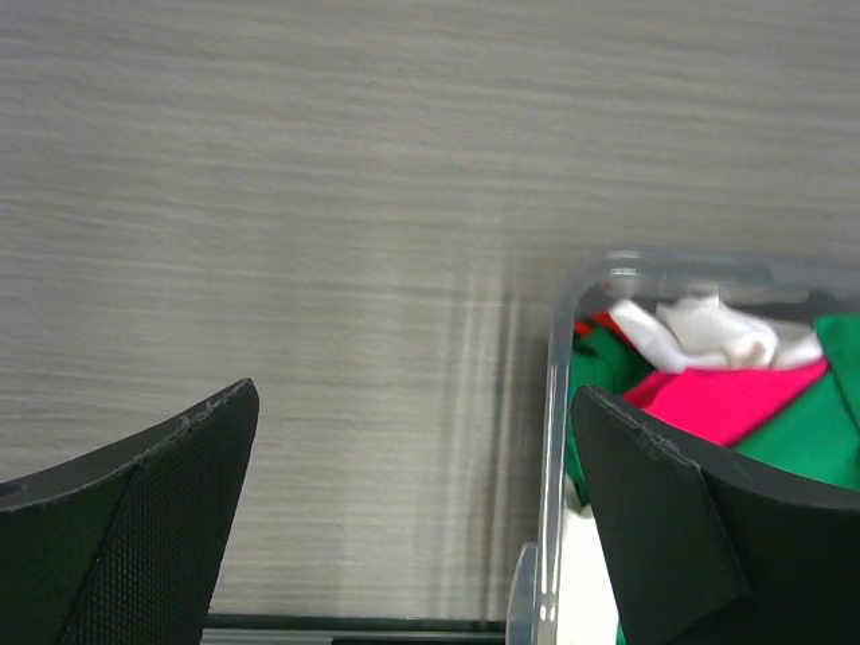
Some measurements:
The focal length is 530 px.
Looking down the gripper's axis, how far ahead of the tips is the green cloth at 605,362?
10.3 centimeters
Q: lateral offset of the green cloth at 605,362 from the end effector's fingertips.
10.9 centimeters to the right
